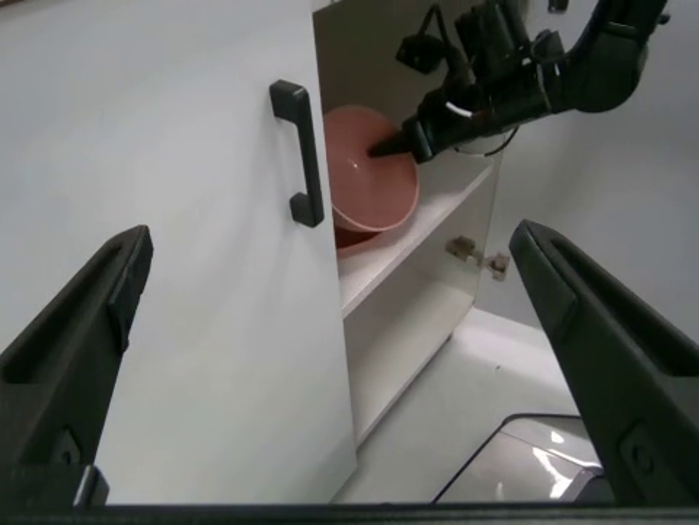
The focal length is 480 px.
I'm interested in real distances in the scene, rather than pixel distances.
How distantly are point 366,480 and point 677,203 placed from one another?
0.59 metres

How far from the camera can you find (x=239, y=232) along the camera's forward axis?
11.89 inches

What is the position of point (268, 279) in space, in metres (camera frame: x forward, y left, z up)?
(0.346, 0.060, -0.013)

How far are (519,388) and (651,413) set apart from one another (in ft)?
2.85

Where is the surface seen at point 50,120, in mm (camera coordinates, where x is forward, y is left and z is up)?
(180, 120, 57)

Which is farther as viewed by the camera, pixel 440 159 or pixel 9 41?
pixel 440 159

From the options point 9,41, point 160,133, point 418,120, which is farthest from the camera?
point 418,120

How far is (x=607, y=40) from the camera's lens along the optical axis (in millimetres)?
412

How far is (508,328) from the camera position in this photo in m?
0.99

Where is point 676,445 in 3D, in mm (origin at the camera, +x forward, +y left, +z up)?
(81, -52, -29)

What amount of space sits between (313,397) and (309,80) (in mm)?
303

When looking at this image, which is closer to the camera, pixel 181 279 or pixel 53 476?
pixel 53 476

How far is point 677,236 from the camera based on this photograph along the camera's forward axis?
65.8cm

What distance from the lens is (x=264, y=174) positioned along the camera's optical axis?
0.30m

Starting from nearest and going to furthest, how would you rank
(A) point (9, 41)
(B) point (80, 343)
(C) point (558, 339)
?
(B) point (80, 343), (C) point (558, 339), (A) point (9, 41)

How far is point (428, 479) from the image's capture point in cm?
77.0

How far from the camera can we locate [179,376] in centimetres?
30.1

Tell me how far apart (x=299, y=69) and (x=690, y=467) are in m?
0.28

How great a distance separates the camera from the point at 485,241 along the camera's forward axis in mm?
801

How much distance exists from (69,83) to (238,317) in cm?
18.8

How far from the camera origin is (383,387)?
76.4 centimetres

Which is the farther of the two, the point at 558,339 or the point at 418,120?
the point at 418,120

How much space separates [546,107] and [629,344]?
0.42m
